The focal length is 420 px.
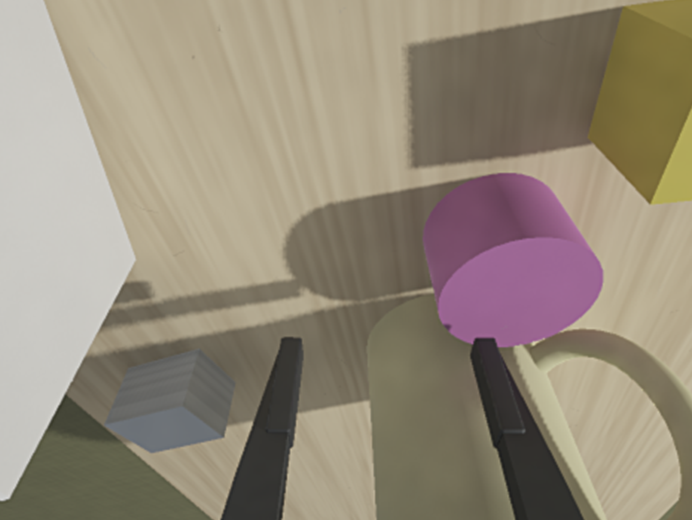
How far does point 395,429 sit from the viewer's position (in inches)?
5.62

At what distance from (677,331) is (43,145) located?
244 mm

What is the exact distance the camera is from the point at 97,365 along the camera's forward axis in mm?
202

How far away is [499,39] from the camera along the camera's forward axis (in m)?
0.107

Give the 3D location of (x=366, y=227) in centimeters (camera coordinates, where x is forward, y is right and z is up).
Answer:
(14.7, 0.7, 1.1)

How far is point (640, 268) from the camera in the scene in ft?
0.532

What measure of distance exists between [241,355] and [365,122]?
125 mm

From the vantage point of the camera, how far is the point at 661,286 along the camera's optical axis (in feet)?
0.554

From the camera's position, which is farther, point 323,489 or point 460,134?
point 323,489

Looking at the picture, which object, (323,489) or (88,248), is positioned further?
(323,489)

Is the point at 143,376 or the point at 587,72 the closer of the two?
the point at 587,72

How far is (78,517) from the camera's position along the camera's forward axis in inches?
13.69

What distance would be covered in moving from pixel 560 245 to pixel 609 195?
4.5 centimetres

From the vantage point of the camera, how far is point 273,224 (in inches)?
5.75

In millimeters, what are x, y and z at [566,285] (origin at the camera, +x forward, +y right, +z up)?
(121, 63, -7)

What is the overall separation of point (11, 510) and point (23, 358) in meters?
0.345

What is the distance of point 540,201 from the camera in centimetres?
12.2
